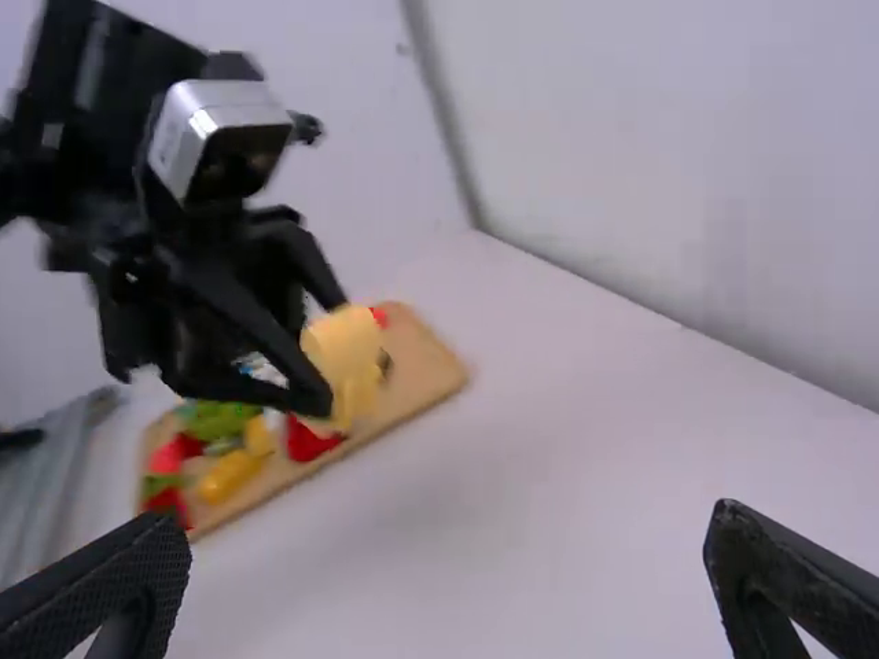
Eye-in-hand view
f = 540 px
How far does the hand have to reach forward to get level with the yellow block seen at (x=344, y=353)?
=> Around 5.1 in forward.
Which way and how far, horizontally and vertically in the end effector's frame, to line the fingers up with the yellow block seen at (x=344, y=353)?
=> Move 1.6 in left and 1.3 in down.
